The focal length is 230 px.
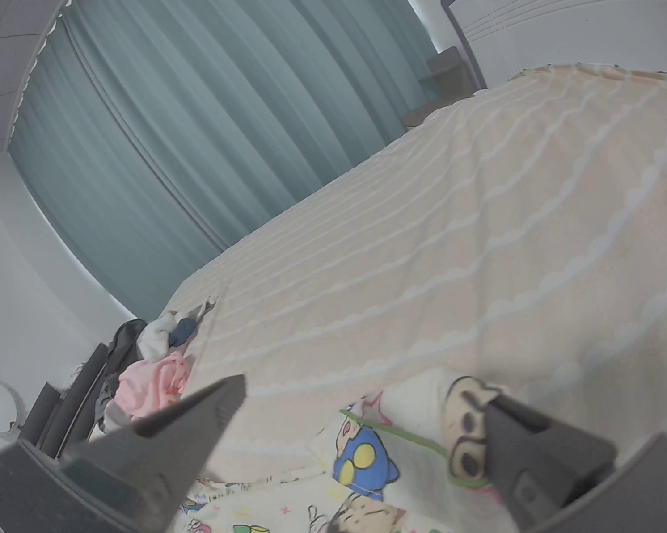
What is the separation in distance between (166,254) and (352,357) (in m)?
1.883

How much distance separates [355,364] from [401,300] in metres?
0.093

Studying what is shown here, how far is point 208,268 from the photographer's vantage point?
45.85 inches

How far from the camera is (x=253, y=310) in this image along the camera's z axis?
19.24 inches

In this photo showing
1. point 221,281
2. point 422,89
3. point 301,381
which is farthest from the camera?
point 422,89

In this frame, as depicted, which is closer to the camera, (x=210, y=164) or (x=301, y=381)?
(x=301, y=381)

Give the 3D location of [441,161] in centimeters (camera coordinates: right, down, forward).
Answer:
(21.8, -21.1, 41.5)

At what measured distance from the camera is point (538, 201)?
0.204m

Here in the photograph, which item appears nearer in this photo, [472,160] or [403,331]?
[403,331]

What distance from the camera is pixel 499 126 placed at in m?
0.299

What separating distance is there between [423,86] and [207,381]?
156.2cm

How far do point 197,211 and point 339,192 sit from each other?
109.9 centimetres

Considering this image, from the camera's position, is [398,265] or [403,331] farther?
[398,265]

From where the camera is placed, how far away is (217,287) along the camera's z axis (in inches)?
31.29

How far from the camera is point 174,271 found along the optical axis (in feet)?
5.493

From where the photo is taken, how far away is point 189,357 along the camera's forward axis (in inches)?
19.57

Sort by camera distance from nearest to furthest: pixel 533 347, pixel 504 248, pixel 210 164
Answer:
pixel 533 347 → pixel 504 248 → pixel 210 164

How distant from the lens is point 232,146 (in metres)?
1.151

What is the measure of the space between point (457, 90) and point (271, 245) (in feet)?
3.654

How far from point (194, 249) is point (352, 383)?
1690mm

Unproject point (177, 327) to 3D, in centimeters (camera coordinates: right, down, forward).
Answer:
(-43.2, 17.2, 55.7)

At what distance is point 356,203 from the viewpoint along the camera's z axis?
601mm

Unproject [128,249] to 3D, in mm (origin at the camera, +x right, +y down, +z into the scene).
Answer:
(-1723, -127, 1550)
